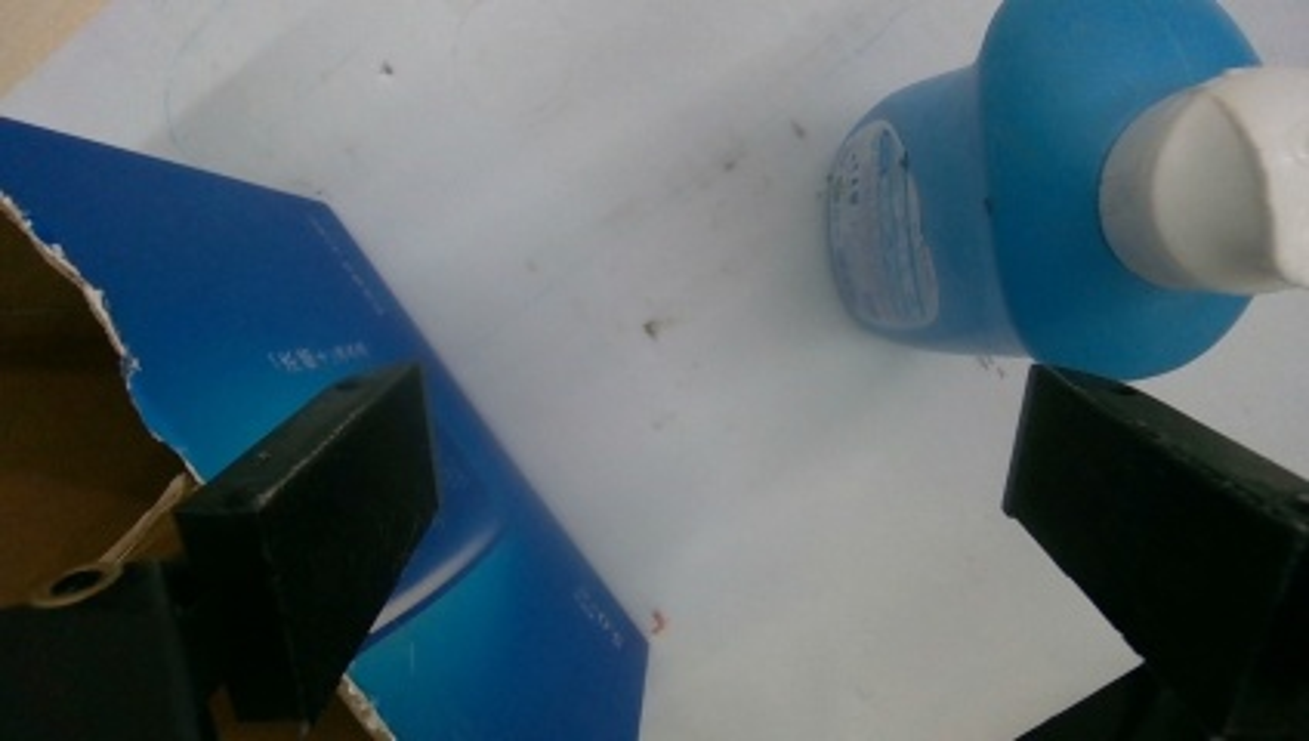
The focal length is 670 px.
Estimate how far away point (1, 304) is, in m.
0.214
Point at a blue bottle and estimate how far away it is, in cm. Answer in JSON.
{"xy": [1001, 217], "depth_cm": 12.8}
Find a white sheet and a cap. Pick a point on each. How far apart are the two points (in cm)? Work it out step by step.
White sheet: pixel (618, 199), depth ≈ 28.3 cm
Cap: pixel (1211, 186), depth ≈ 9.3 cm
Gap in the image plane ≈ 10.4 cm
Depth gap = 28.3 - 9.3 = 19.0 cm
Total distance = √(gap in the image plane² + depth gap²) = √(10.4² + 19.0²) = 21.7 cm
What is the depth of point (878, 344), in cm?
28.7
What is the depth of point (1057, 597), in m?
0.300
